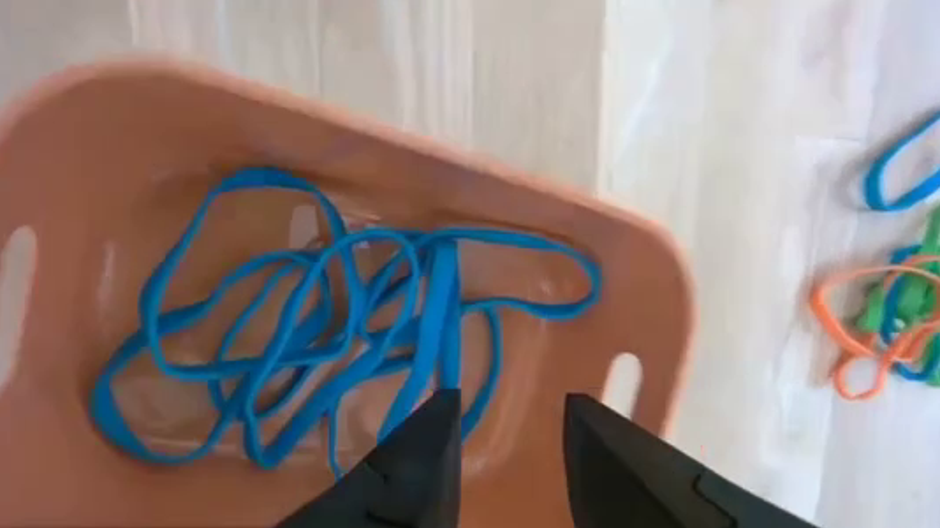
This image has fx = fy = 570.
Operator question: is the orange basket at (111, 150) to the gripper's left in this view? Yes.
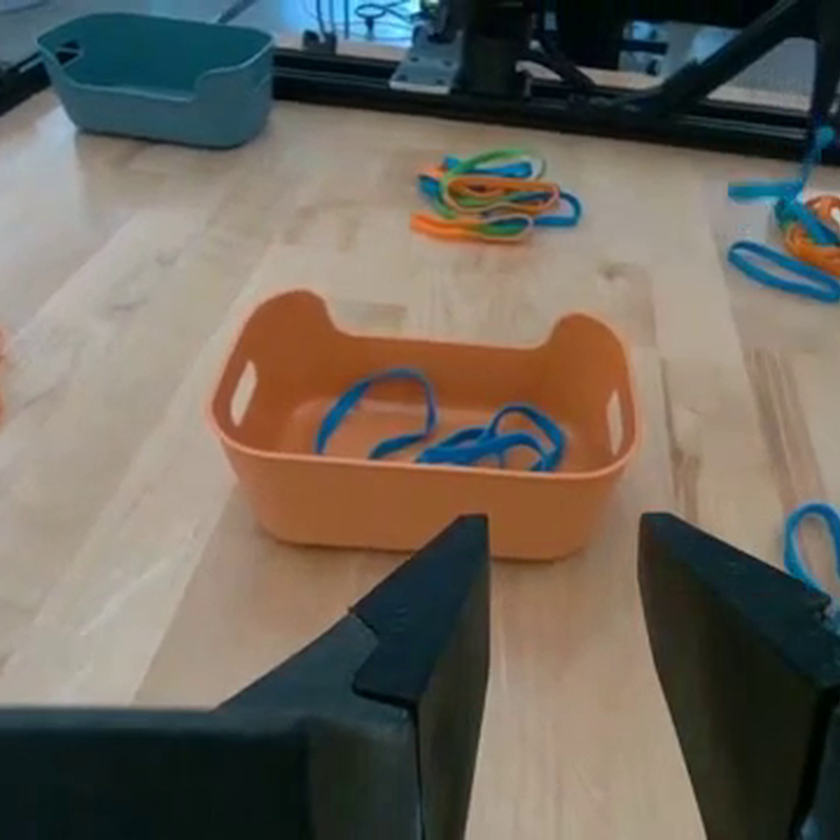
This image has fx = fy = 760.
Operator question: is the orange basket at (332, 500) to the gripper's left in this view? Yes.
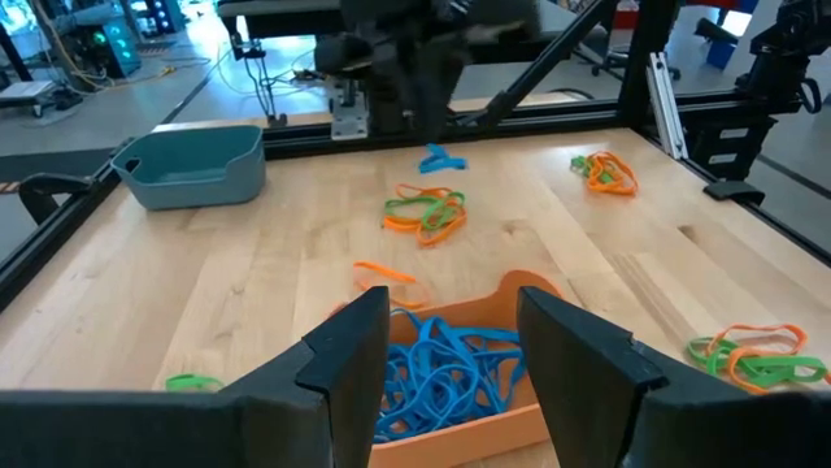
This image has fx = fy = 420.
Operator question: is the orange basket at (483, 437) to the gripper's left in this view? No.
